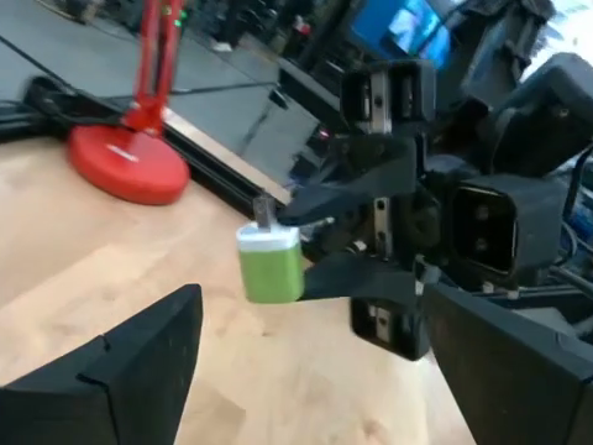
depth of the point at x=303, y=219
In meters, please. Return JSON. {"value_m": 0.196}
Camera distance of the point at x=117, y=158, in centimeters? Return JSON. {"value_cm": 44.9}
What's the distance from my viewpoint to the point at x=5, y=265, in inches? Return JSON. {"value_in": 11.5}
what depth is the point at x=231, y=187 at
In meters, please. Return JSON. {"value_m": 0.572}
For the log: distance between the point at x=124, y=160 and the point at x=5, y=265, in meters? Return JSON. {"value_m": 0.194}
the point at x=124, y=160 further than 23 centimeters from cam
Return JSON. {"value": true}
